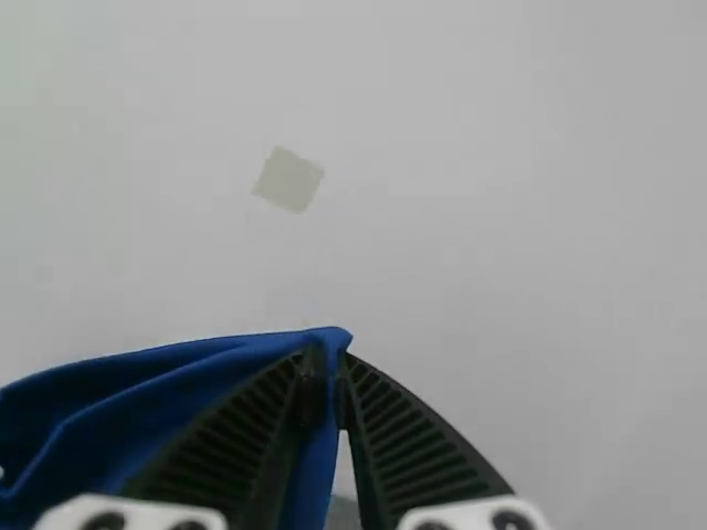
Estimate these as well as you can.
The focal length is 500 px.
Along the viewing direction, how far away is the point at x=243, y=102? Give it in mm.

around 366 mm

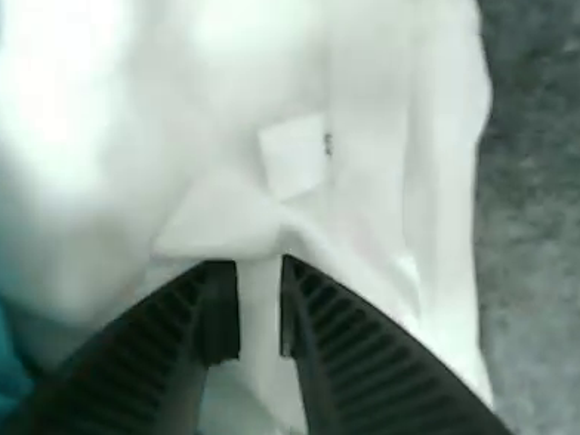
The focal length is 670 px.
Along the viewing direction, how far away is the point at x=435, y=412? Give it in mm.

around 91 mm

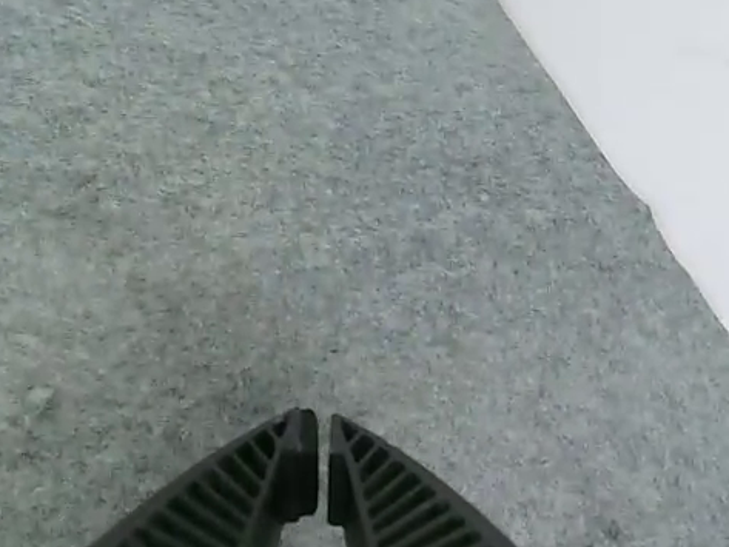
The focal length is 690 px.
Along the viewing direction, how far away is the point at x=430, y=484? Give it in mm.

around 109 mm

